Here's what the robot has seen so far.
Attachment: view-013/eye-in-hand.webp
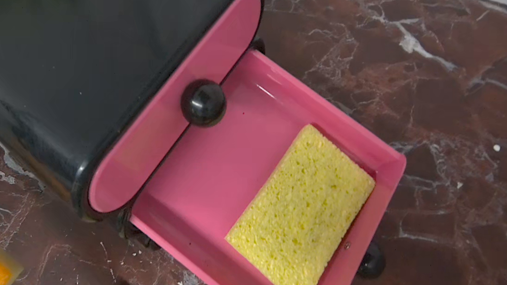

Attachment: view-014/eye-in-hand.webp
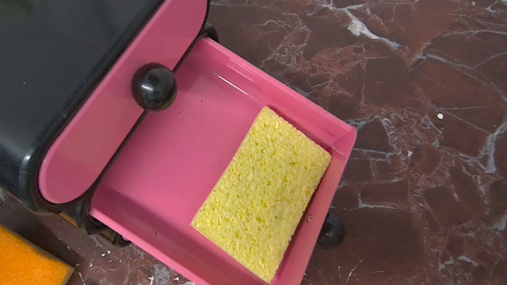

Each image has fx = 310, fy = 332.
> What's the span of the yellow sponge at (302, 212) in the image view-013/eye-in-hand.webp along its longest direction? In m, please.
0.119 metres
